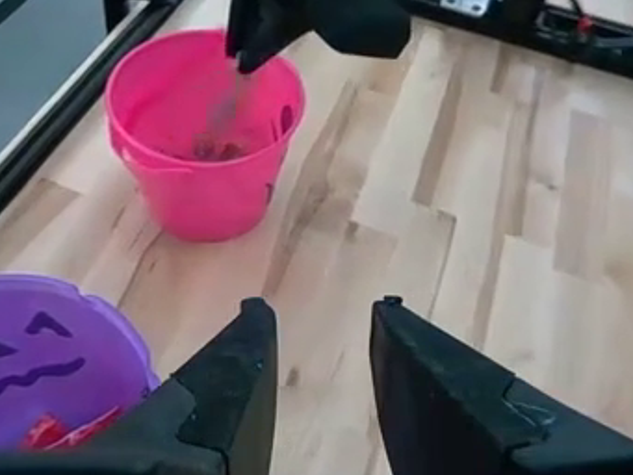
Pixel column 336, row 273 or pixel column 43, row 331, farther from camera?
pixel column 336, row 273
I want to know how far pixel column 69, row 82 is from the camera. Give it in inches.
approximately 22.2 inches
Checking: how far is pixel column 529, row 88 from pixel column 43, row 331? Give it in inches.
approximately 21.7 inches
